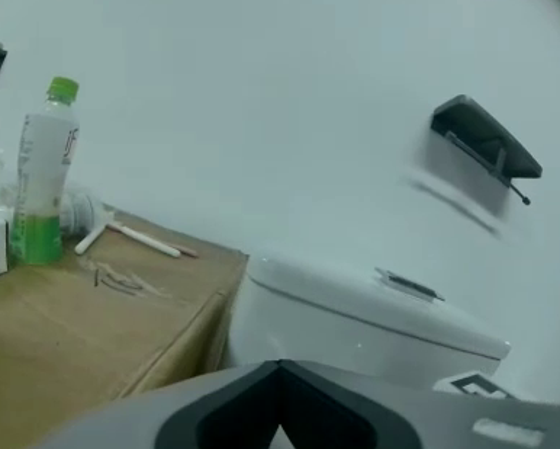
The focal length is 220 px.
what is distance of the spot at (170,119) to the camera ~0.421 meters
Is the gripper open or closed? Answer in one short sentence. The gripper looks closed.
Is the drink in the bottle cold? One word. Unknown
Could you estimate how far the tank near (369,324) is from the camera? ~0.178 meters
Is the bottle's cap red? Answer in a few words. No, it's green.
